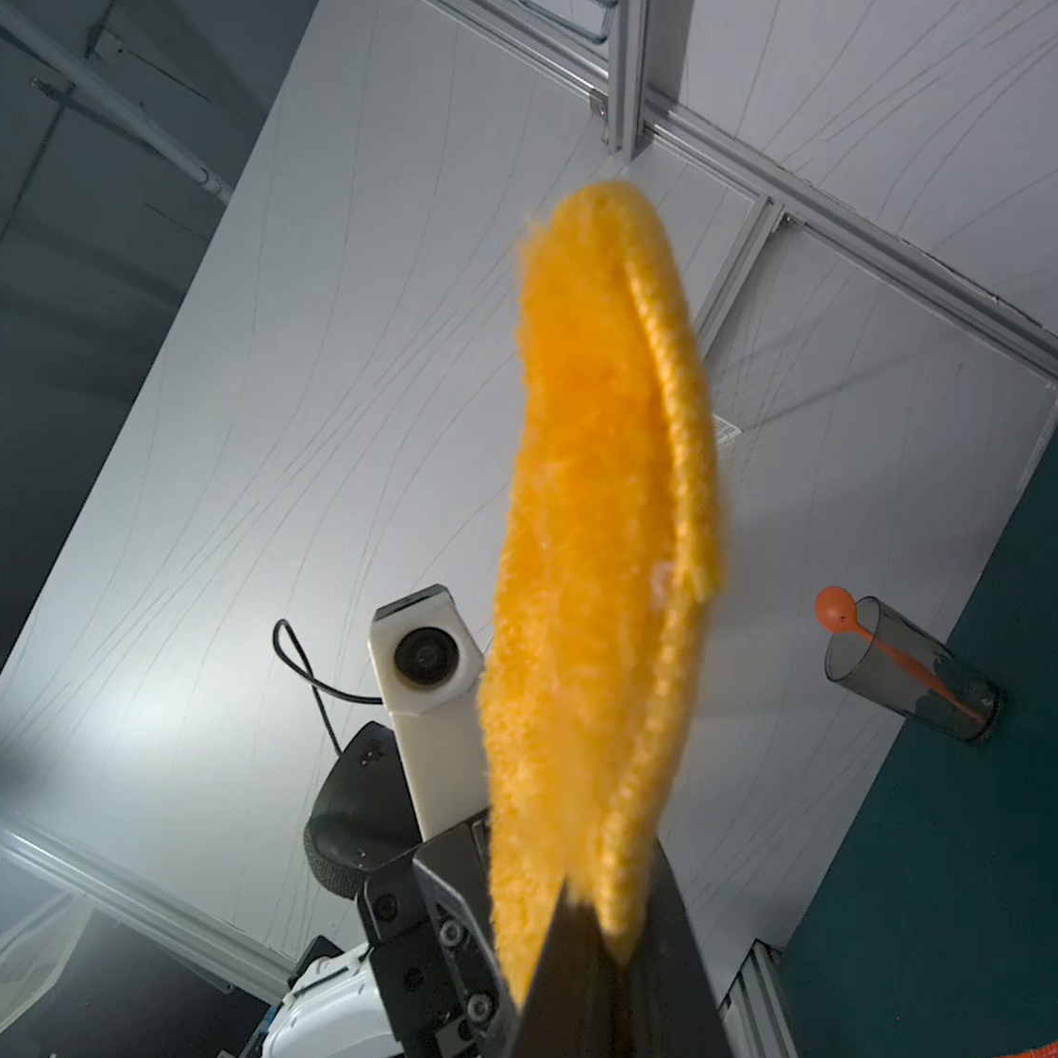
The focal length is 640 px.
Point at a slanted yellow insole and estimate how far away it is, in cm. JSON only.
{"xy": [618, 673], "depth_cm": 8.5}
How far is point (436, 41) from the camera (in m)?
0.70
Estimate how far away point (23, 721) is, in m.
0.76
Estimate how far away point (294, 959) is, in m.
0.76
